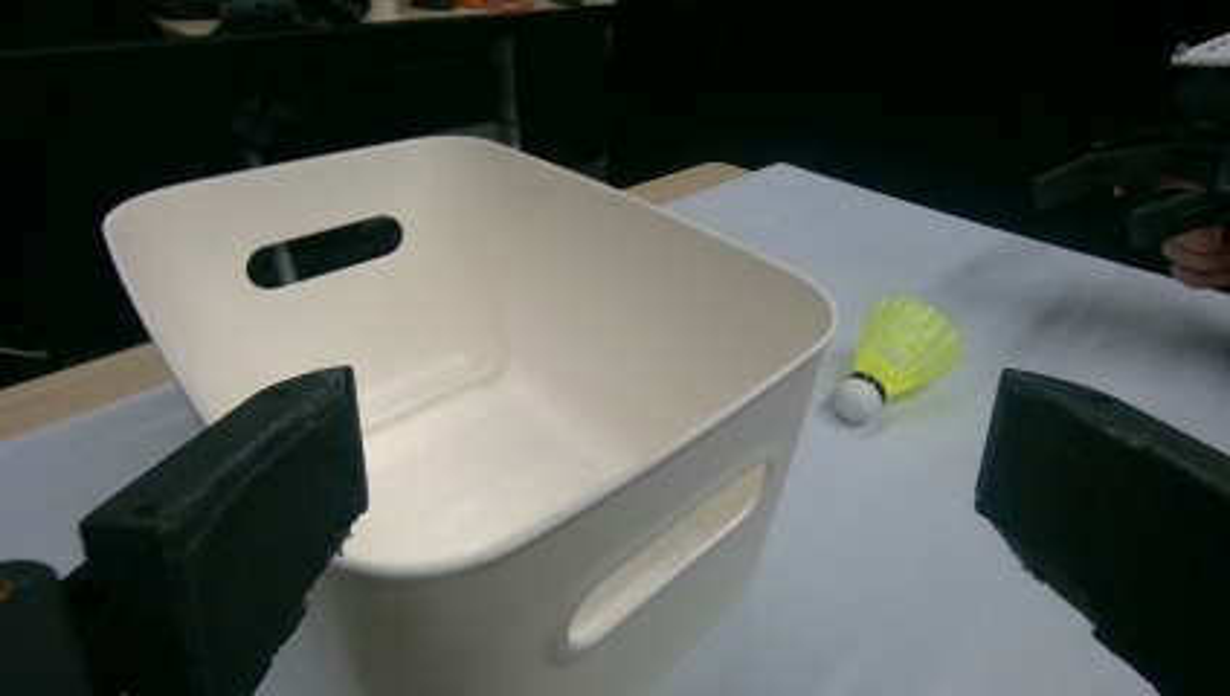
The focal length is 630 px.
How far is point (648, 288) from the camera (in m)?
0.291
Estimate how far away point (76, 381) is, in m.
0.430
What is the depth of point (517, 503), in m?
0.323
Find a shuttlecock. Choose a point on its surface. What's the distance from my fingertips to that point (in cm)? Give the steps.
Where the fingertips would meet: at (668, 390), depth: about 11.4 cm
Shuttlecock: at (906, 355), depth: about 38.6 cm
Forward = object depth - fingertip depth = 38.6 - 11.4 = 27.2 cm
Right of the fingertips: about 17.0 cm
Down from the fingertips: about -0.3 cm
Distance = sqrt(forward^2 + right^2 + down^2) = sqrt(27.2^2 + 17.0^2 + (-0.3)^2) = 32.1 cm
